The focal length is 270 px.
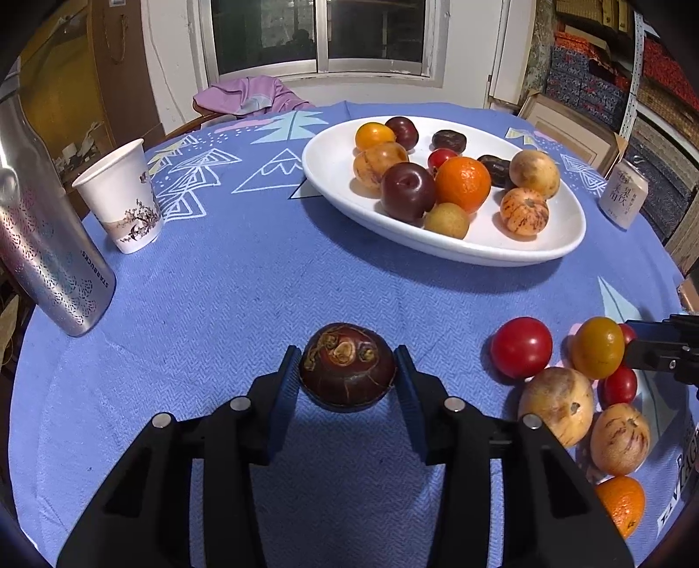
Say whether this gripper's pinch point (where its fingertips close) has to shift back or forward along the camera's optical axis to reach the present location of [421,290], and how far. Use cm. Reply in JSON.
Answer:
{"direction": "forward", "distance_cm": 2.3}

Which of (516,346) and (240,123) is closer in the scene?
(516,346)

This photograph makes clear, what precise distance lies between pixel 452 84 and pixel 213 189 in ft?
4.585

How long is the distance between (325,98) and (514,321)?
1285 mm

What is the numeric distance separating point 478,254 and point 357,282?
0.071 m

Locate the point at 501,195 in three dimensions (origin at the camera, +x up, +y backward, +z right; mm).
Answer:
(87, -211, 146)

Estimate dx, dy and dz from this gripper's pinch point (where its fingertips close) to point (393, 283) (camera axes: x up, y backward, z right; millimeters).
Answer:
(37, -26, 28)

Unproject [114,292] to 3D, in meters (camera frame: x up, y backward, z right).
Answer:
(-0.003, -0.156, -0.184)

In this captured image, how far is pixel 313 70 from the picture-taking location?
98.3cm

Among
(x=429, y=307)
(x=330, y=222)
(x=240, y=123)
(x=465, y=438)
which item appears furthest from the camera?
(x=240, y=123)

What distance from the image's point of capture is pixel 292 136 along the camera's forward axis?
12.03 inches

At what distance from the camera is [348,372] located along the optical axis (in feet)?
0.324

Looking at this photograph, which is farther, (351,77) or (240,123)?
(351,77)

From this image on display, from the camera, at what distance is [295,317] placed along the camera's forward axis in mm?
143

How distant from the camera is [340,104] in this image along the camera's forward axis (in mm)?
393

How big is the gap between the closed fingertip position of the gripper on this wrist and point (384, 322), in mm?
28

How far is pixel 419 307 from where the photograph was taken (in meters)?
0.146

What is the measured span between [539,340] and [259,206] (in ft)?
0.713

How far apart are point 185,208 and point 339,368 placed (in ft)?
0.718

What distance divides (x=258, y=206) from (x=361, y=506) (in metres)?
0.216

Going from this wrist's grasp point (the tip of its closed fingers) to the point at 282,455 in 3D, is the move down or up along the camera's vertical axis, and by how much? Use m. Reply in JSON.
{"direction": "down", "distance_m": 0.038}

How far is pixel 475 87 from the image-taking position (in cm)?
100.5

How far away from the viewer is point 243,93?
722 millimetres

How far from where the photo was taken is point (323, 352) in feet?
0.347

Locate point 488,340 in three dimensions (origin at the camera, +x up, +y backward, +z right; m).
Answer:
(-0.029, -0.132, 0.079)

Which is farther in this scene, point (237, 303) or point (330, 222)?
point (330, 222)

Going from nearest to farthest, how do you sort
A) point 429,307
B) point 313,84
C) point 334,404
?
point 334,404
point 429,307
point 313,84
